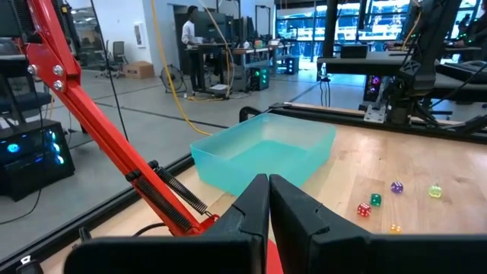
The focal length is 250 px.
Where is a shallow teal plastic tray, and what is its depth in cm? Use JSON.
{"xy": [275, 144], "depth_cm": 59.2}
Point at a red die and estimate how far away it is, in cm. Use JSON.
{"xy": [364, 209], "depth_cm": 35.4}
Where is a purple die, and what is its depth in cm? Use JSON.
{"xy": [396, 186], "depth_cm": 40.2}
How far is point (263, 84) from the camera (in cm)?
485.6
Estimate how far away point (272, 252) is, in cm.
26.7
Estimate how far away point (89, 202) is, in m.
1.75
